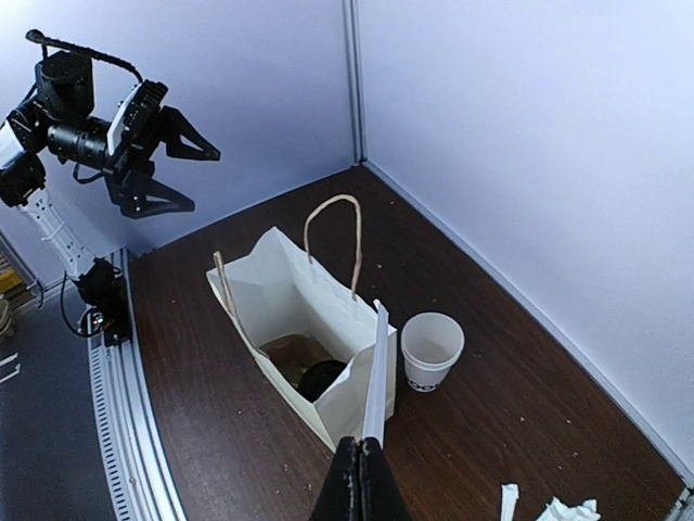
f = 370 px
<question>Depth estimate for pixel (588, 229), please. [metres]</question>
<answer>0.498 metres</answer>
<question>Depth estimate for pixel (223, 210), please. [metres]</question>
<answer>0.949 metres</answer>
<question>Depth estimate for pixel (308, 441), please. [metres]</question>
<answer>0.523 metres</answer>
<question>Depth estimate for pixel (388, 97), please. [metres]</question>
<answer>0.836 metres</answer>
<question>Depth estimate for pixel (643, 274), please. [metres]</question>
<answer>0.426 metres</answer>
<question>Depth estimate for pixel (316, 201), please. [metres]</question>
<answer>0.929 metres</answer>
